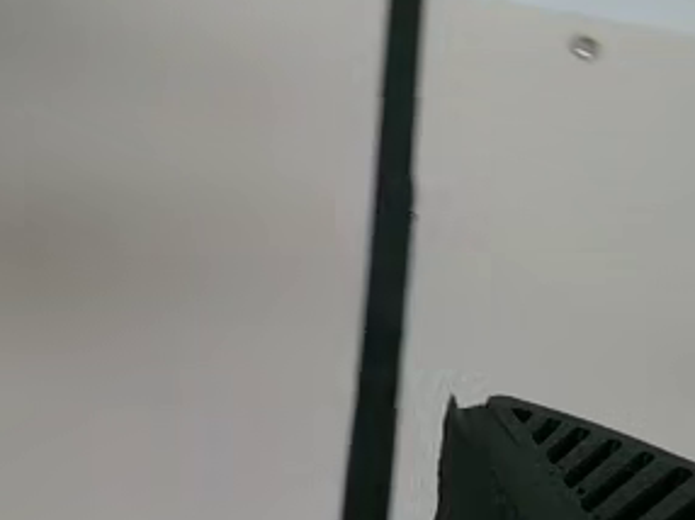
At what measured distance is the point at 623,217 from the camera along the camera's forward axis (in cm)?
46.4

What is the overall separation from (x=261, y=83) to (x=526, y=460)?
0.38m

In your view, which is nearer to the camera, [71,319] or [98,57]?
[71,319]

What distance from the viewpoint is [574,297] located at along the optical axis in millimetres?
439

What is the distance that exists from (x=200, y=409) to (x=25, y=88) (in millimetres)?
173

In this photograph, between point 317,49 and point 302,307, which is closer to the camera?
point 302,307

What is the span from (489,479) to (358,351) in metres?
0.30

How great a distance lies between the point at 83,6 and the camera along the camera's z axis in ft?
1.51

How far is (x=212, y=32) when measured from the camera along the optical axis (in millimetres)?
466

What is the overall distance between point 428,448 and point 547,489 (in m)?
0.30

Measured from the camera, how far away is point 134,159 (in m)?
0.43

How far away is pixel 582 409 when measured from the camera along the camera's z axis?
1.361 ft

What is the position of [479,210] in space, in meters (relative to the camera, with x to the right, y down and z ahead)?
(0.058, -0.021, 0.450)

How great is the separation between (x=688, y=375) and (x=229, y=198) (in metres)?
0.21

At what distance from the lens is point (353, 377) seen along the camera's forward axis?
0.40 metres

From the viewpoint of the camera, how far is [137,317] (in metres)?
0.39

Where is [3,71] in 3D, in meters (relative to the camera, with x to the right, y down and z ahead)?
(-0.159, -0.088, 0.433)

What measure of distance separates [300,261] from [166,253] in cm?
5.8

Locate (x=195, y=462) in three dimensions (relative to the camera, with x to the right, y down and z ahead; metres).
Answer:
(-0.059, 0.080, 0.368)

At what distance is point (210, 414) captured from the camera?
378 millimetres
